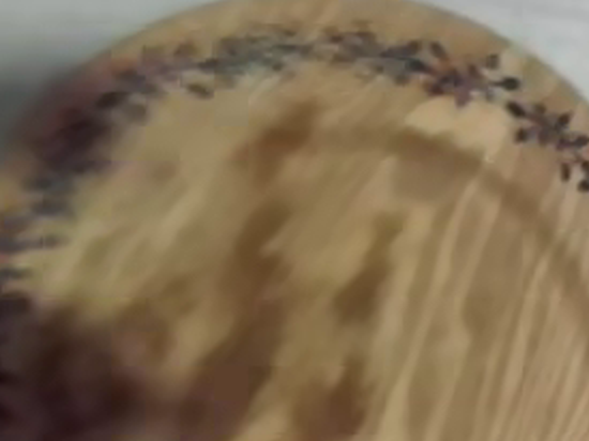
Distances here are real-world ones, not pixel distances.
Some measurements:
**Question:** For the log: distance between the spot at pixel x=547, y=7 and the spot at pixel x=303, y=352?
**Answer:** Roughly 0.18 metres.

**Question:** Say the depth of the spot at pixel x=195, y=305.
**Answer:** Roughly 0.29 metres.

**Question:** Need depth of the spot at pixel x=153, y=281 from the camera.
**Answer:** Roughly 0.29 metres.

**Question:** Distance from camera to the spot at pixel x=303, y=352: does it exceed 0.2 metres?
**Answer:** Yes.

